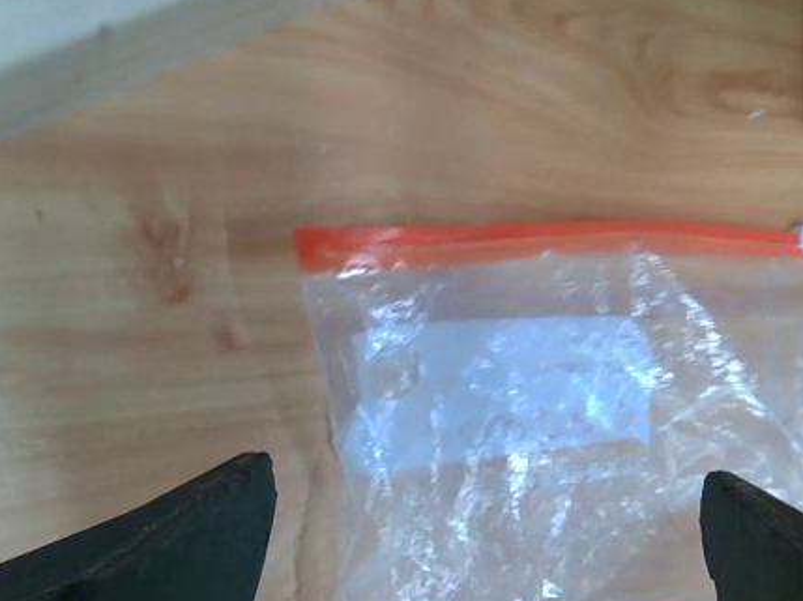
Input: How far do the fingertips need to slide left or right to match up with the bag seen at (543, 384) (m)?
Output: Right: 0.021 m.
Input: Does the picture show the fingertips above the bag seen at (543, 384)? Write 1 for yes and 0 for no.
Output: 0.
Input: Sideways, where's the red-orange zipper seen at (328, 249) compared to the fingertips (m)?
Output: Left: 0.054 m.
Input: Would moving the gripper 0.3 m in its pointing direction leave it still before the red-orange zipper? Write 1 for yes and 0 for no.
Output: 0
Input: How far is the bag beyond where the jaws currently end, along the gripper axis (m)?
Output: 0.104 m.
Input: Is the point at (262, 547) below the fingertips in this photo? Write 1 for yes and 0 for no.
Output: 1.
